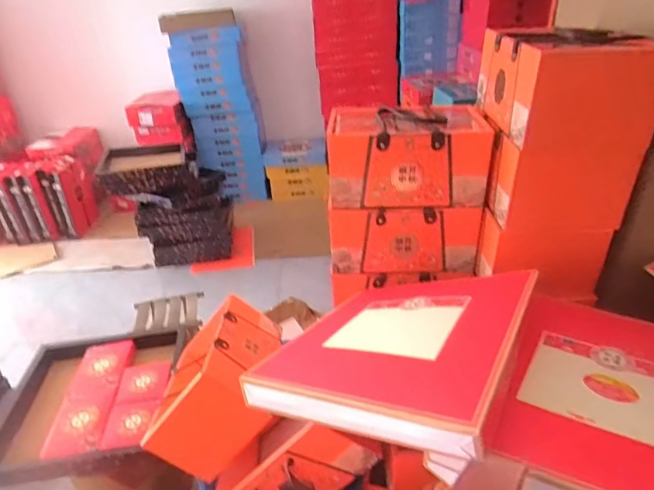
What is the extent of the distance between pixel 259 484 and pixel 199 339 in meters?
0.427

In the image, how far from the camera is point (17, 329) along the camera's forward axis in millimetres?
2249

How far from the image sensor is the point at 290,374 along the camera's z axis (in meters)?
0.920

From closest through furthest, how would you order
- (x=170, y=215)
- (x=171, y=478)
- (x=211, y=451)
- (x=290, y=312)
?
(x=211, y=451) < (x=171, y=478) < (x=290, y=312) < (x=170, y=215)

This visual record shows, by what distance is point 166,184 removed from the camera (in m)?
2.342

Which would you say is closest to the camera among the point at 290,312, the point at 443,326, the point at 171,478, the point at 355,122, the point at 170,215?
the point at 443,326

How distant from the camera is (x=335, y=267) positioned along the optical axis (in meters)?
1.171

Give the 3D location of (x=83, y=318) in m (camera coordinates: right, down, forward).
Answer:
(-1.263, 0.379, 2.331)

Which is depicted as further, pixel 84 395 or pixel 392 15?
pixel 392 15

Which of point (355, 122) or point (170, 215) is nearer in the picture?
point (355, 122)

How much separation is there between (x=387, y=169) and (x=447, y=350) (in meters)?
0.448

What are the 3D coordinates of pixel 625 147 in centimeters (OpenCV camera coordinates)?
(60.3, -19.6, 90.8)

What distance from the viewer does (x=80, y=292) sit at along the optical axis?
249.0 cm

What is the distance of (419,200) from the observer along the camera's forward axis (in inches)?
41.32

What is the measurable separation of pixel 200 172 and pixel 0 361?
4.363 ft

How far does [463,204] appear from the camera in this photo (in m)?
1.047

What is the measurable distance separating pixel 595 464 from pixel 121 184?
7.220ft

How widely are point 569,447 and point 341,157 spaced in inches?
27.38

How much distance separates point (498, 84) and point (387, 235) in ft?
1.354

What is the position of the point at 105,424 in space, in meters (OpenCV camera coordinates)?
(-0.542, 0.439, 1.102)

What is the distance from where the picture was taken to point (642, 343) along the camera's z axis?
2.688 ft

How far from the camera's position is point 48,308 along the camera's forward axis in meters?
2.387

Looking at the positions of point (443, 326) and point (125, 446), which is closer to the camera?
point (443, 326)
